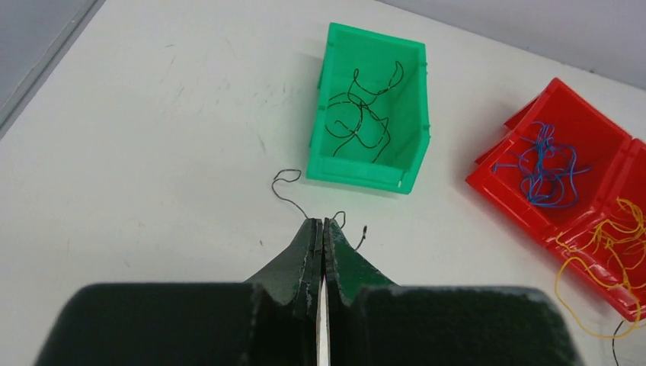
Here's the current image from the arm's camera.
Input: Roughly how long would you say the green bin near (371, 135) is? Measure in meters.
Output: 0.183 m
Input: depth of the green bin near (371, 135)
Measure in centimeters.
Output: 42.9 cm
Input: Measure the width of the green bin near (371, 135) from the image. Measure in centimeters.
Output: 11.9 cm
